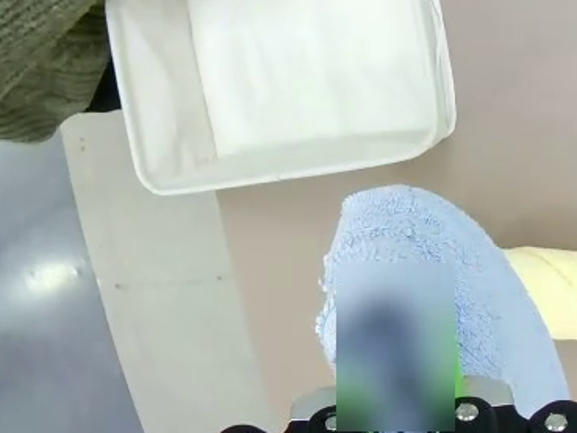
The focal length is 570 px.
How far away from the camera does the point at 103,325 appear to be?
5.428ft

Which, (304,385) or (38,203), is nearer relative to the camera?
(304,385)

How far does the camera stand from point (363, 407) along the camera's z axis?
11.6cm

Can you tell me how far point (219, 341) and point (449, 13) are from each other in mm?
1247

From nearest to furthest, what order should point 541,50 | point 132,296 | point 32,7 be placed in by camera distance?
point 32,7
point 541,50
point 132,296

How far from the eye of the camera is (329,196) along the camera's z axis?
567mm

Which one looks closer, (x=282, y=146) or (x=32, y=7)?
(x=32, y=7)

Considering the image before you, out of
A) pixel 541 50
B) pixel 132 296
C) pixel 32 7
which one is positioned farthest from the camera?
pixel 132 296

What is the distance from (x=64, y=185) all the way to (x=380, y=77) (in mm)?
1319

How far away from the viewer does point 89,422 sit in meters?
1.751

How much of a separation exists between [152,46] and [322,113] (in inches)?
6.85

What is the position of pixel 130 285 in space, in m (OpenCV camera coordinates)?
(-0.459, 0.200, 1.597)

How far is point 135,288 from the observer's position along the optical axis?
5.234 feet

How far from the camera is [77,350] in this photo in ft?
5.557

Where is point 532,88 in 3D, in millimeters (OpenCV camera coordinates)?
(240, -126, 514)

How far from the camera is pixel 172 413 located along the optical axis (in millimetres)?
1657

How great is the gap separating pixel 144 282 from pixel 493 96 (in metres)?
1.266

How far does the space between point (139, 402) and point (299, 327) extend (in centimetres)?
125.9

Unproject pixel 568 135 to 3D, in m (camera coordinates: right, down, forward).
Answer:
(0.279, -0.081, 0.515)

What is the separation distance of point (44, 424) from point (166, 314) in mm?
712

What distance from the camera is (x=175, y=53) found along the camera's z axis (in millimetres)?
528

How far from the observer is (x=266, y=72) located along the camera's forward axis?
1.794ft

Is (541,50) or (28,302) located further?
(28,302)
